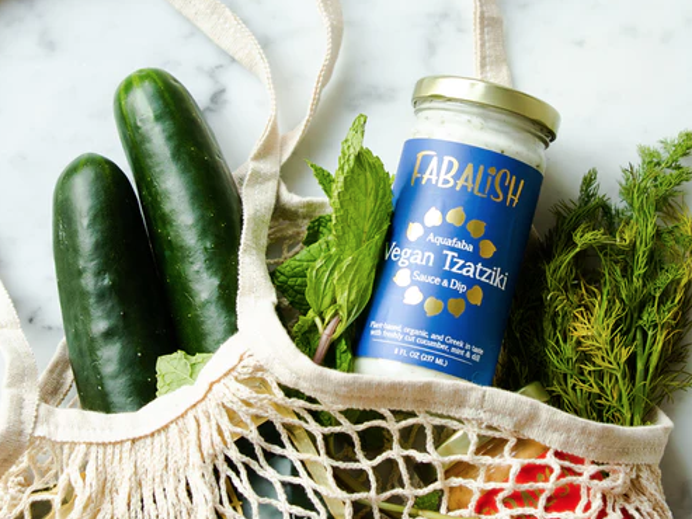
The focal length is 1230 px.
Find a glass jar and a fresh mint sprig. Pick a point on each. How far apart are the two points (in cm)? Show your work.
Glass jar: pixel (456, 232), depth ≈ 50.1 cm
Fresh mint sprig: pixel (340, 250), depth ≈ 50.8 cm
Difference across the image ≈ 4.8 cm
Depth difference = 50.8 - 50.1 = 0.7 cm
Straight-line distance = sqrt(difference across the image^2 + depth difference^2) = sqrt(4.8^2 + 0.7^2) = 4.9 cm
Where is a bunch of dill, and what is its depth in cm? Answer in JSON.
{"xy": [611, 295], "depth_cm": 53.7}
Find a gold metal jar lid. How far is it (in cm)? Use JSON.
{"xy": [490, 98], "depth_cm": 50.0}
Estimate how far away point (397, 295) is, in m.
0.505
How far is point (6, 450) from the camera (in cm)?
50.6
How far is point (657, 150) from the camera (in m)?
0.575
